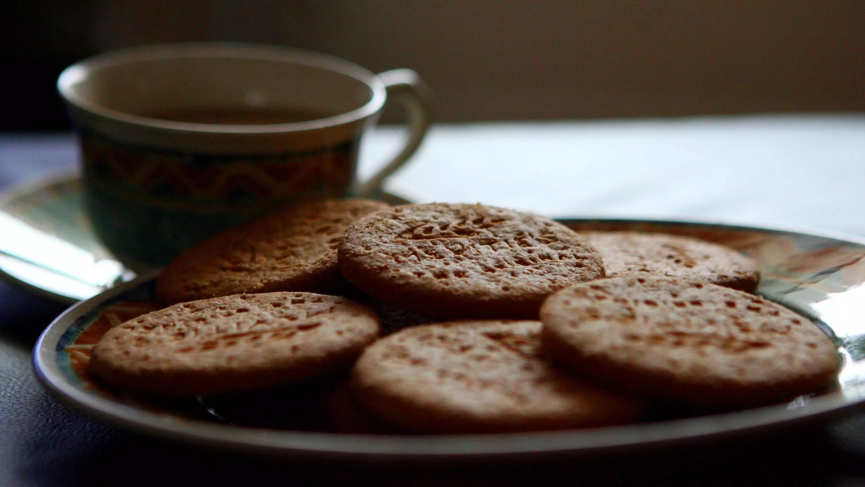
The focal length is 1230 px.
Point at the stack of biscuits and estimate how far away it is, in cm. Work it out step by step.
Location: (467, 319)
Endpoints: (114, 329), (825, 334)
Size in pixels = sqrt((825 - 114)**2 + (334 - 329)**2) = 711 px
Physical size ~ 15.5 cm
Distance = focal length * physical size / size in pixels = 1230 * 15.5 / 711 = 26.8 cm
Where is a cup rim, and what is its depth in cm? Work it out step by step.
Location: (220, 52)
Endpoints: (57, 78), (384, 88)
Size in pixels = sqrt((384 - 57)**2 + (88 - 78)**2) = 327 px
Physical size ~ 10.4 cm
Distance = focal length * physical size / size in pixels = 1230 * 10.4 / 327 = 39.1 cm
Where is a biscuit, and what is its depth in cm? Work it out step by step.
Location: (686, 342)
Endpoints: (543, 321), (837, 366)
Size in pixels = sqrt((837 - 543)**2 + (366 - 321)**2) = 297 px
Physical size ~ 6.2 cm
Distance = focal length * physical size / size in pixels = 1230 * 6.2 / 297 = 25.7 cm
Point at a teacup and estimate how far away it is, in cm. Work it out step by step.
Location: (220, 136)
Endpoints: (83, 159), (425, 102)
Size in pixels = sqrt((425 - 83)**2 + (159 - 102)**2) = 347 px
Physical size ~ 9.9 cm
Distance = focal length * physical size / size in pixels = 1230 * 9.9 / 347 = 35.1 cm
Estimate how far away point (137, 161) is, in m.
0.34
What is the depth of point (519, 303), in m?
0.28
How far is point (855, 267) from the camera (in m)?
0.31
